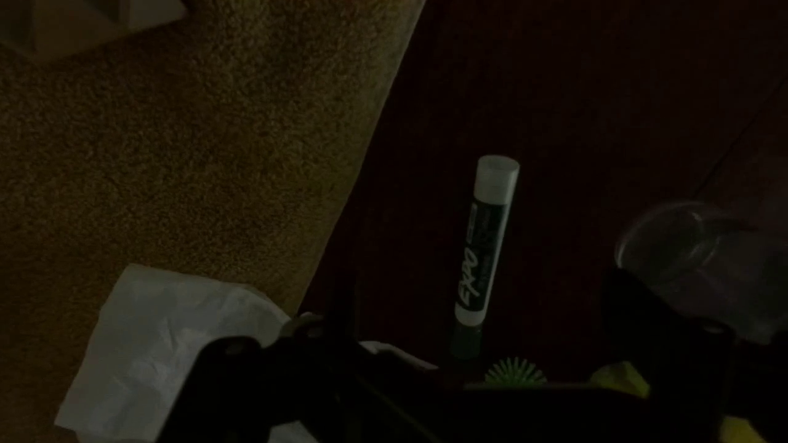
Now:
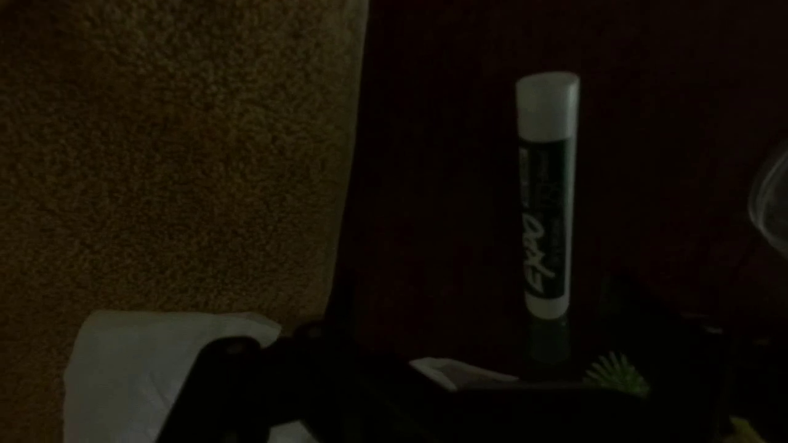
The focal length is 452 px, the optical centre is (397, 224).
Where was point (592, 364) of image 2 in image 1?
[493, 365]
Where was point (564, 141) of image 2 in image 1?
[502, 206]
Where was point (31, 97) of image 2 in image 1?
[127, 97]
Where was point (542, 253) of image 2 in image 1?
[473, 278]
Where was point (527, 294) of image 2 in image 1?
[457, 305]
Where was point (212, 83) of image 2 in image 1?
[271, 119]
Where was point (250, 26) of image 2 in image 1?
[308, 87]
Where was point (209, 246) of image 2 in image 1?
[230, 229]
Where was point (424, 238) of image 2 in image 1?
[391, 251]
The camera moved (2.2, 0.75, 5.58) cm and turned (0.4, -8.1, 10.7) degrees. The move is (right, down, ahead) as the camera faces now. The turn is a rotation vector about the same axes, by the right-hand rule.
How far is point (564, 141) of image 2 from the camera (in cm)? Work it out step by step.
In image 1: (502, 206)
Lens distortion: small
Corrected for the turn = (502, 206) rotated by (-0.4, 8.1, -10.7) degrees = (566, 182)
Disparity in y = 182 − 141 = 41 px
Pixels from centre = 182 − 224 = -42 px
Depth = (focal length × move down − pixels from centre × move ahead) / disparity = (452 × 0.75 − (-42) × 5.58) / 41 = (339 − (-234.36)) / 41 = 573.36 / 41 = 14.0 cm
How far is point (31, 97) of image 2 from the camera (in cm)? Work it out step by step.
In image 1: (127, 97)
Lens distortion: small
Corrected for the turn = (127, 97) rotated by (-0.4, 8.1, -10.7) degrees = (191, 152)
Disparity in x = 191 − 31 = 160 px
Pixels from centre = 191 − 397 = -206 px
Depth = (focal length × move right − pixels from centre × move ahead) / disparity = (452 × 2.2 − (-206) × 5.58) / 160 = (994.4 − (-1149.48)) / 160 = 2143.88 / 160 = 13.4 cm
